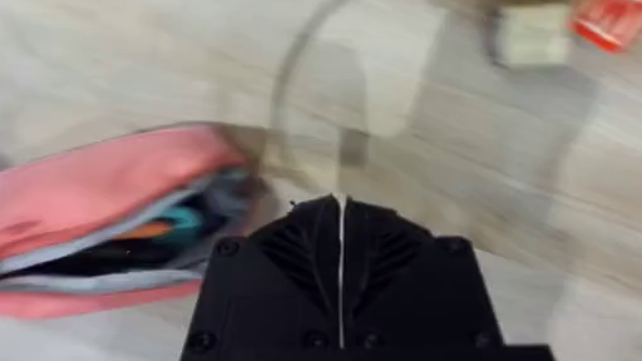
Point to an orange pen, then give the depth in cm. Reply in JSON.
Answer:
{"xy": [163, 227], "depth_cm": 26.4}

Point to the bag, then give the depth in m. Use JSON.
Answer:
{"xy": [69, 199], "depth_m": 0.244}

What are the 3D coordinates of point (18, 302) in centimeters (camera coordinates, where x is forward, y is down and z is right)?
(24.9, 6.5, -16.0)

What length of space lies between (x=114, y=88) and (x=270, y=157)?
0.109 metres

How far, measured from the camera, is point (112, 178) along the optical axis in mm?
243

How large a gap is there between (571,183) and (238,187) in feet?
0.658

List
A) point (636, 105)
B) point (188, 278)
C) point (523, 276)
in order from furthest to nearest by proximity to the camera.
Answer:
1. point (523, 276)
2. point (636, 105)
3. point (188, 278)

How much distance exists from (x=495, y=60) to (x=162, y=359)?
0.321 m

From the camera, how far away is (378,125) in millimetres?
281

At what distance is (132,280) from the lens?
0.237 metres

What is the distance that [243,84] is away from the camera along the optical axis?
28.6 centimetres

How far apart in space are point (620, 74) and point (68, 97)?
0.337m

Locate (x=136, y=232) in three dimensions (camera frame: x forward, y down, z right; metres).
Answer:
(0.257, 0.029, -0.102)

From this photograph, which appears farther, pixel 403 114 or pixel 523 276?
pixel 523 276

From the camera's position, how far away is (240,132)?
0.969ft

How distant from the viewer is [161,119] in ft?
0.987

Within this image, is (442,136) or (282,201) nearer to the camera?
(442,136)

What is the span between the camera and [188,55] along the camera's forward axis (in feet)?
0.937

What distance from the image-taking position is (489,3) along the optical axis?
0.252 metres
